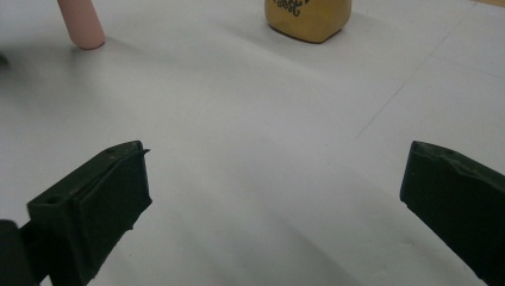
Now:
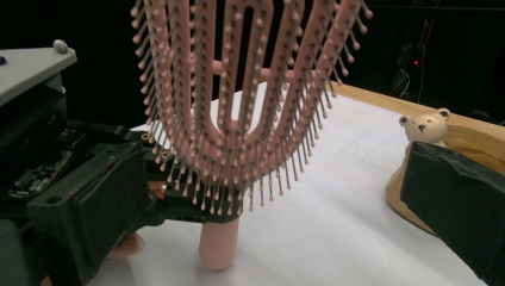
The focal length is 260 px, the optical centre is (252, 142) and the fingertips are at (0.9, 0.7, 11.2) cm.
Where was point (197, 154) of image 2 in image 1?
out of view
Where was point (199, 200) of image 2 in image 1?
out of view
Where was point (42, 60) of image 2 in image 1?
out of view
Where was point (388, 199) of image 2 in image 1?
[269, 22]
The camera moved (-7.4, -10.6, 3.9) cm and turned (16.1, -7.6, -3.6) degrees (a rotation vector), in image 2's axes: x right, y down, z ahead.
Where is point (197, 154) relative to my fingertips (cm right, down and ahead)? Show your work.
Match in image 1: out of view, so can't triangulate
Estimated depth ≈ 11.9 cm
Right of the camera = (x − centre x) × depth / focal length = (197 − 252) × 11.9 / 260 = -2.5 cm
Down from the camera = (y − centre y) × depth / focal length = (154 − 142) × 11.9 / 260 = 0.5 cm
Offset = (right, down, depth) − fingertips = (-2.5, 0.5, 11.9) − (0.9, 0.7, 11.2) = (-3.4, -0.2, 0.7) cm
Between the fingers? maybe
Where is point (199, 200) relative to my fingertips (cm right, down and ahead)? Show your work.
Match in image 1: out of view, so can't triangulate
Estimated depth ≈ 13.6 cm
Right of the camera = (x − centre x) × depth / focal length = (199 − 252) × 13.6 / 260 = -2.8 cm
Down from the camera = (y − centre y) × depth / focal length = (200 − 142) × 13.6 / 260 = 3.0 cm
Offset = (right, down, depth) − fingertips = (-2.8, 3.0, 13.6) − (0.9, 0.7, 11.2) = (-3.7, 2.3, 2.4) cm
Between the fingers? no
